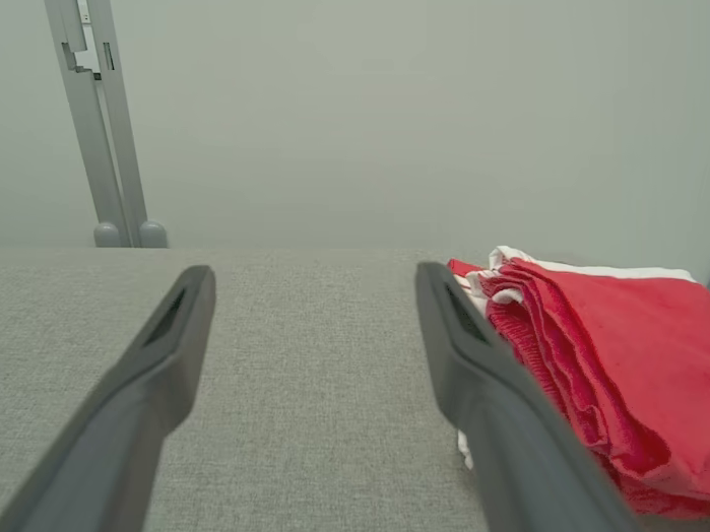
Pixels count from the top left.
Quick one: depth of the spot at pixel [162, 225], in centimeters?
75.1 cm
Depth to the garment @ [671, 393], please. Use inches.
9.9 in
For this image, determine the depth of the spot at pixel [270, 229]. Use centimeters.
76.9 cm
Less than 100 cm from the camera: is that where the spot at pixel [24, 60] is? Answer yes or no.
yes
